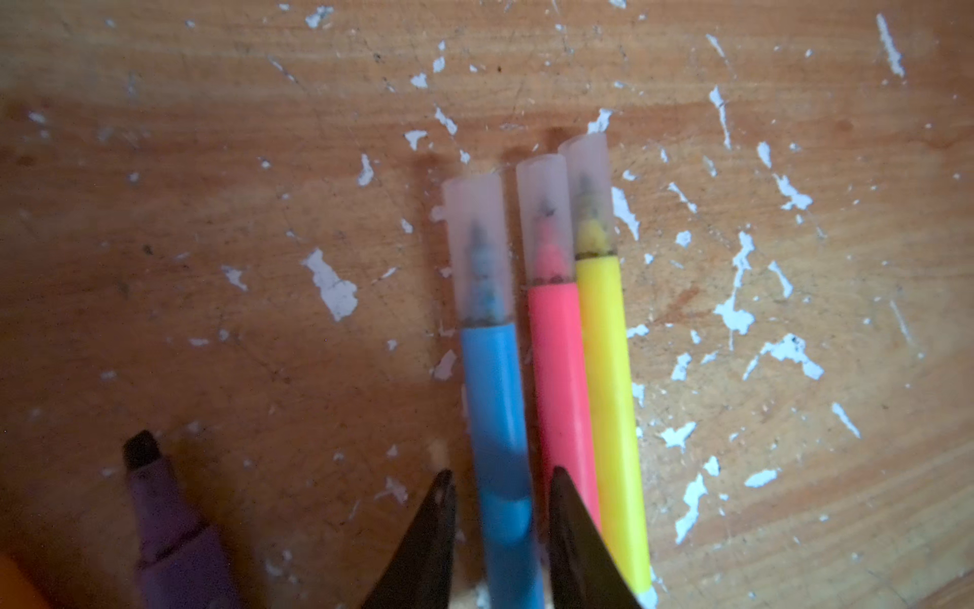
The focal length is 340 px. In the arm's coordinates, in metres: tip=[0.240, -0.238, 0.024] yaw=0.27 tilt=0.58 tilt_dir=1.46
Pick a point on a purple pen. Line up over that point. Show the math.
Purple pen: at (163, 528)
Spot straight below the gripper: (492, 490)
Gap right in the picture ~ -0.078 m
Gap up in the picture ~ -0.001 m
Picture right, in the arm's axes = (cos(yaw), sin(yaw)) = (cos(0.27), sin(0.27)) = (0.964, 0.267)
Picture up, in the arm's axes = (-sin(yaw), cos(yaw)) = (-0.267, 0.964)
Move = gap right * picture right + gap up * picture up = -0.078 * (0.964, 0.267) + (-0.001) * (-0.267, 0.964) = (-0.075, -0.022) m
Target = tip + move = (0.240, -0.238) + (-0.075, -0.022) = (0.165, -0.260) m
Distance to move = sqrt((-0.075)**2 + (-0.022)**2) = 0.078 m
Lined up already (within 0.02 m)? 0.078 >= 0.02, so no
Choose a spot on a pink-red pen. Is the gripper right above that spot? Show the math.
Pink-red pen: at (559, 370)
Spot straight below the gripper: (492, 490)
Gap right in the picture ~ 0.020 m
Gap up in the picture ~ 0.030 m
Picture right, in the arm's axes = (cos(yaw), sin(yaw)) = (cos(0.27), sin(0.27)) = (0.964, 0.267)
Picture up, in the arm's axes = (-sin(yaw), cos(yaw)) = (-0.267, 0.964)
Move = gap right * picture right + gap up * picture up = 0.020 * (0.964, 0.267) + 0.030 * (-0.267, 0.964) = (0.011, 0.034) m
Target = tip + move = (0.240, -0.238) + (0.011, 0.034) = (0.251, -0.204) m
Distance to move = sqrt(0.011**2 + 0.034**2) = 0.036 m
Lined up (within 0.02 m)? 0.036 >= 0.02, so no
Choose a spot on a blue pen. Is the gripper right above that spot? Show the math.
Blue pen: at (495, 391)
Spot straight below the gripper: (492, 490)
Gap right in the picture ~ 0.001 m
Gap up in the picture ~ 0.026 m
Picture right, in the arm's axes = (cos(yaw), sin(yaw)) = (cos(0.27), sin(0.27)) = (0.964, 0.267)
Picture up, in the arm's axes = (-sin(yaw), cos(yaw)) = (-0.267, 0.964)
Move = gap right * picture right + gap up * picture up = 0.001 * (0.964, 0.267) + 0.026 * (-0.267, 0.964) = (-0.006, 0.025) m
Target = tip + move = (0.240, -0.238) + (-0.006, 0.025) = (0.234, -0.213) m
Distance to move = sqrt((-0.006)**2 + 0.025**2) = 0.026 m
Lined up (within 0.02 m)? 0.026 >= 0.02, so no
